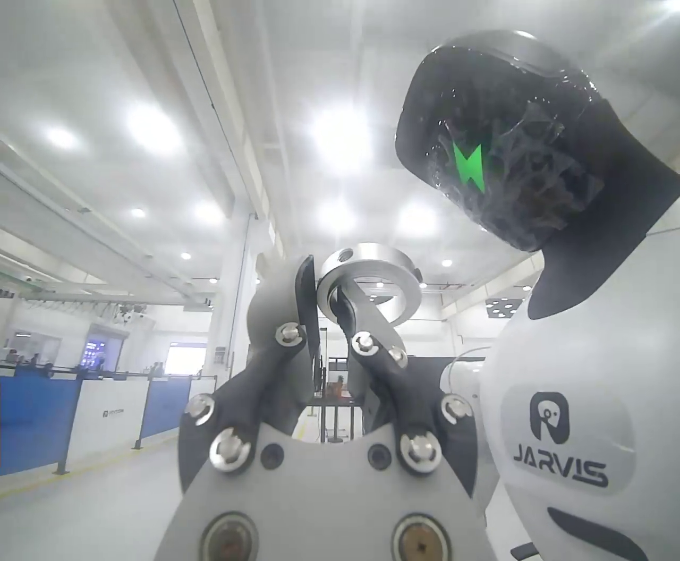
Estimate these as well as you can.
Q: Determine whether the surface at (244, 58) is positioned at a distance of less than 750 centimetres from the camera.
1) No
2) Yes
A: 2) Yes
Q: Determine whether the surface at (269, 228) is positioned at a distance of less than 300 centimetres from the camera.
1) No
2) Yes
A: 1) No
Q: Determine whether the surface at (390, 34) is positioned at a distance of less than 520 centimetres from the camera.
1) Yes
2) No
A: 1) Yes
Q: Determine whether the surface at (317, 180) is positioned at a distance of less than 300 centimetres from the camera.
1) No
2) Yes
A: 1) No
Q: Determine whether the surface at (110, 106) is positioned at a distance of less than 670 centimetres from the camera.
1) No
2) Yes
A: 2) Yes
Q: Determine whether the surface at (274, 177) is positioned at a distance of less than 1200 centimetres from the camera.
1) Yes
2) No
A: 1) Yes
